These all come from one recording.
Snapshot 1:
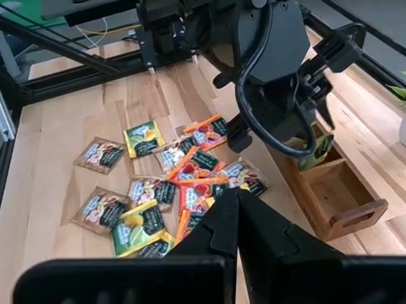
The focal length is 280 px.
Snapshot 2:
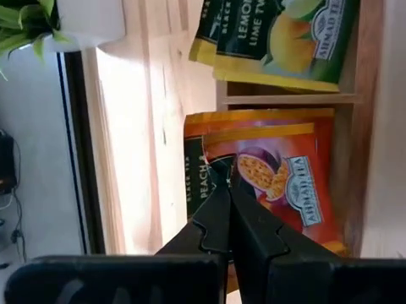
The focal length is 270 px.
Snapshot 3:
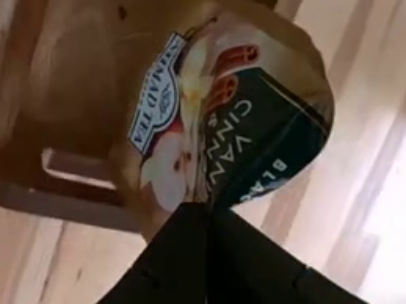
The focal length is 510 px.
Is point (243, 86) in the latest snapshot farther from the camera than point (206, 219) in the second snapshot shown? Yes
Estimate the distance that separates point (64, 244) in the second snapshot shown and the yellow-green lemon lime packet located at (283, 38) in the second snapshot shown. 241.8 cm
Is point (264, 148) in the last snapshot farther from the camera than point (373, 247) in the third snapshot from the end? No
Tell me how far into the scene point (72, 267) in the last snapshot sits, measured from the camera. 21.8 cm
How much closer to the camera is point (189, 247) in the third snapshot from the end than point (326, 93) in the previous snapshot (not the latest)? 8.9 cm
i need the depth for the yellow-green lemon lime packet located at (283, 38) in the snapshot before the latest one 13.4 cm
